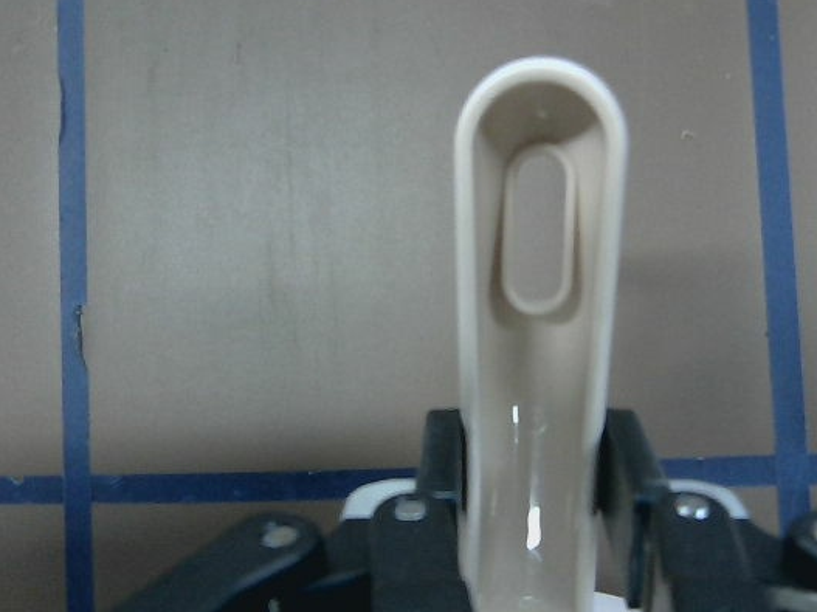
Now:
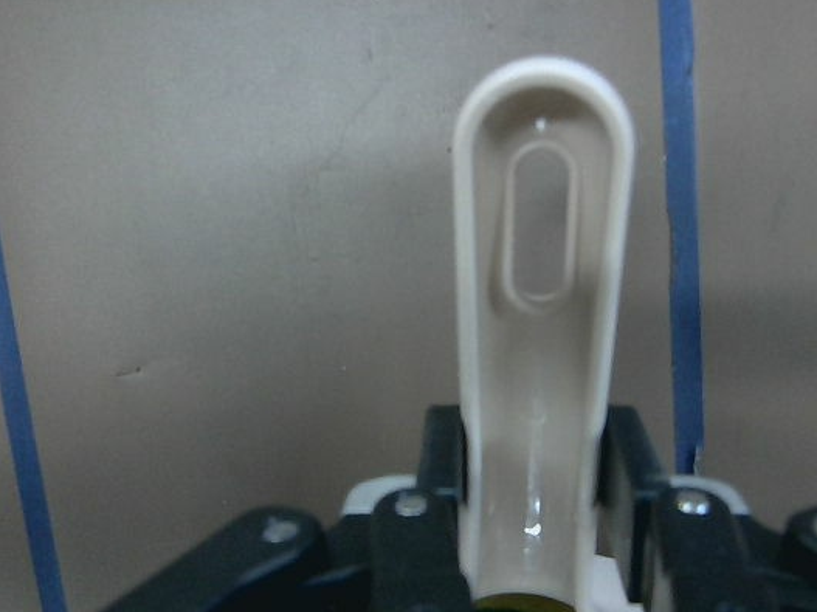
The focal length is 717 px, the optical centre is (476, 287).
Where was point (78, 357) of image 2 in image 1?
out of view
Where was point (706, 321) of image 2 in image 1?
[87, 180]
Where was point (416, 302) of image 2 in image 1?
out of view
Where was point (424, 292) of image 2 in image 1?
out of view
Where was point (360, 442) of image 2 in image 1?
out of view
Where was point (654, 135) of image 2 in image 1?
[51, 14]
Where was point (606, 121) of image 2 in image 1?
moved
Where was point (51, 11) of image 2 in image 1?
out of view
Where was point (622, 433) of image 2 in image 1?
on the gripper
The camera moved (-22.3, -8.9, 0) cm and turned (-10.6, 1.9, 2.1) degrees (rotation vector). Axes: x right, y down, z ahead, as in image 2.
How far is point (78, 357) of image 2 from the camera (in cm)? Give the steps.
Match in image 1: out of view, so can't triangulate
Depth ≈ 25.1 cm
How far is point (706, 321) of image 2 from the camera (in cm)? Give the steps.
Match in image 1: (87, 180)
Lens distortion: small
With the camera's turn undone = (87, 180) rotated by (10.6, -1.9, -2.1) degrees = (31, 51)
Disparity in x = 31 − 706 = -675 px
Pixels from centre = 31 − 476 = -445 px
Depth = (focal length × move right − pixels from centre × move ahead) / disparity = (717 × (-22.3) − (-445) × 0) / (-675) = (-15989.1 − 0) / (-675) = -15989.1 / (-675) = 23.7 cm
